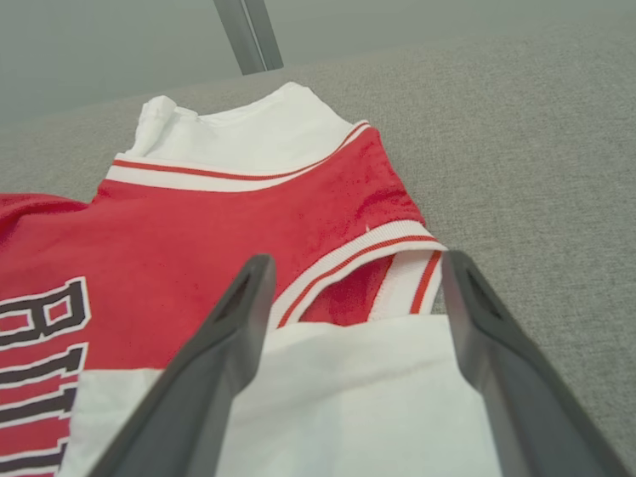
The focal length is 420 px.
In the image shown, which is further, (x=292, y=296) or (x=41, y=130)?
(x=41, y=130)

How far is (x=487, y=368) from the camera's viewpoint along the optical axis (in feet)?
0.252

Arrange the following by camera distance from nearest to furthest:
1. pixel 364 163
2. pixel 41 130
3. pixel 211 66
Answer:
pixel 364 163, pixel 41 130, pixel 211 66

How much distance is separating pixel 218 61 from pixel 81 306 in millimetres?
623

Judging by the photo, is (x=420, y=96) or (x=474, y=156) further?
(x=420, y=96)

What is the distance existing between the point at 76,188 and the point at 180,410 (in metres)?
0.263

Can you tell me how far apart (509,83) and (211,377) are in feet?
0.876

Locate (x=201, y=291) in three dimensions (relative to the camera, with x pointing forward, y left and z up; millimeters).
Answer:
(181, 49, -22)

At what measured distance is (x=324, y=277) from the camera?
0.528 ft

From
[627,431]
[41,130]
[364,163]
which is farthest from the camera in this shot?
[41,130]

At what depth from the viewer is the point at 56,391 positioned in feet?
0.556

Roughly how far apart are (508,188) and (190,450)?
179mm

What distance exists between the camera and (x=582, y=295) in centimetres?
15.0

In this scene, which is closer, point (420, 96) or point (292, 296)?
point (292, 296)

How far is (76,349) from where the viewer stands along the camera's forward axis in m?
0.174

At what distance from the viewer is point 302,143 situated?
0.817ft

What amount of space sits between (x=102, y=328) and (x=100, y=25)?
68.4cm

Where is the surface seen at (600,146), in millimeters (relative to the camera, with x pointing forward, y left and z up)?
(202, -143, 47)

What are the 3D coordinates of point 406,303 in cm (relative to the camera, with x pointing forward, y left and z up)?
(15.8, -3.4, -2.5)

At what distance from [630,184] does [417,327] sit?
129 millimetres

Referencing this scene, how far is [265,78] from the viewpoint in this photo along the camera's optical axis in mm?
362

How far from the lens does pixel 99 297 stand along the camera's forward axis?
18.6cm

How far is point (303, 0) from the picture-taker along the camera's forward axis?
638mm
